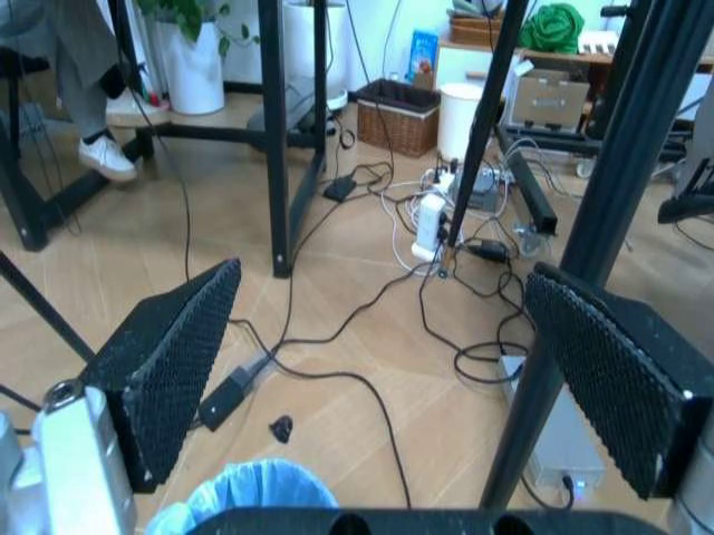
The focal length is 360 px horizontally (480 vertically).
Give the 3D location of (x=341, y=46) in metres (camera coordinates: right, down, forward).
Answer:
(-0.083, -1.039, 2.237)

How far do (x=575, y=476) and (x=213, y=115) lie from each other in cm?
234.7

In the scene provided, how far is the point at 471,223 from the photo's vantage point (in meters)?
1.493

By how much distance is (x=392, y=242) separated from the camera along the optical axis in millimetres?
1365

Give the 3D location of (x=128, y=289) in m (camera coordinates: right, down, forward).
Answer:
(-0.710, 0.048, 1.120)

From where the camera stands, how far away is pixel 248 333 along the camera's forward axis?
1.011 metres

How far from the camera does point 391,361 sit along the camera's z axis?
37.79 inches

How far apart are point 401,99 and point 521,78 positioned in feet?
2.171

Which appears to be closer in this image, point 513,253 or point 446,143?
point 513,253

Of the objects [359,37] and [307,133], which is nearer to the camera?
[307,133]

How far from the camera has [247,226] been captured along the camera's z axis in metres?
1.401

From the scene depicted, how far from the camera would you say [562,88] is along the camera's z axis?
75.96 inches

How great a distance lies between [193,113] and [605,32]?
2.600m

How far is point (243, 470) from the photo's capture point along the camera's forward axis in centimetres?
48.3

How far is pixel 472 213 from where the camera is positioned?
1553 mm

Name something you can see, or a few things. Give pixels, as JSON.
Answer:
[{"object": "blue bag", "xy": [253, 497]}]

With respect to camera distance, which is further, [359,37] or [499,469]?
[359,37]

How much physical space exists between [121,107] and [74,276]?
0.503 metres
